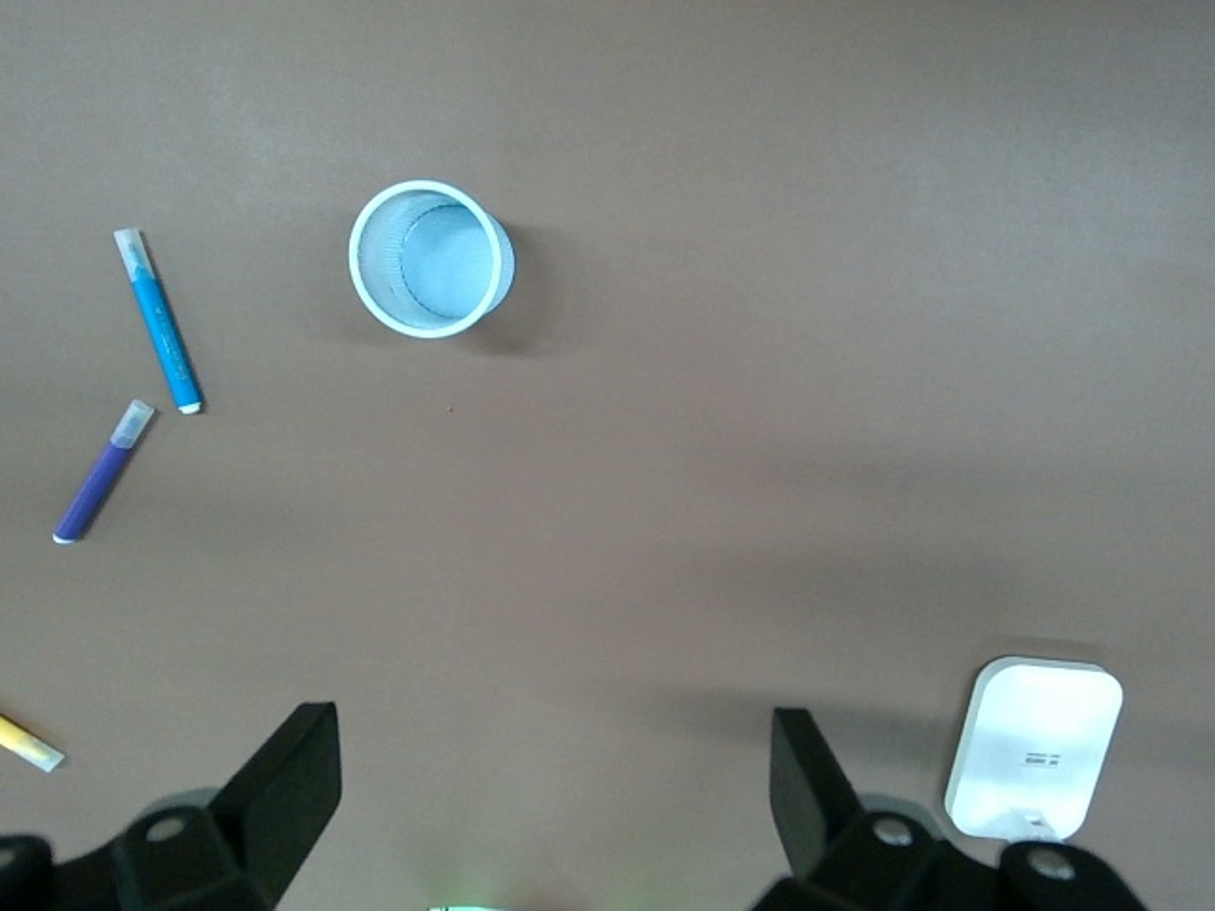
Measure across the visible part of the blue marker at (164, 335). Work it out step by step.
Physical size ≈ 13.5 cm
Edge pixels: (125, 230), (193, 413)
Size in the image = √((193 − 125)² + (413 − 230)²) = 195 px
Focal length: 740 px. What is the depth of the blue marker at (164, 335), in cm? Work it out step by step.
Depth = focal length × physical size / size in the image = 740 × 13.5 / 195 = 51.2 cm
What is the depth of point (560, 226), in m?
0.520
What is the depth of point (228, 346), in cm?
53.7
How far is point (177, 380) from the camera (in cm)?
53.2
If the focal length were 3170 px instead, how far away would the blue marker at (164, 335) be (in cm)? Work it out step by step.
Depth = focal length × physical size / size in the image = 3170 × 13.5 / 195 = 219.5 cm
